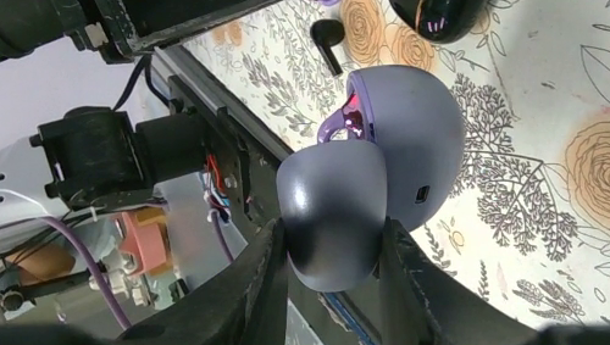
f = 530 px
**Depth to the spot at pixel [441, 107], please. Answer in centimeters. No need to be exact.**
13 centimeters

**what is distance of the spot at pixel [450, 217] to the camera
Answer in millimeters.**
246 millimeters

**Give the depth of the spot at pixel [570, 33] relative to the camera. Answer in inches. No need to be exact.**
7 inches

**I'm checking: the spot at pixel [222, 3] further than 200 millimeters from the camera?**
yes

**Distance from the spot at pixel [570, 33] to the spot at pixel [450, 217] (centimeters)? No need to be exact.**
11 centimeters

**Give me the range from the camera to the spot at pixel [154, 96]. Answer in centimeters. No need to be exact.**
72 centimeters

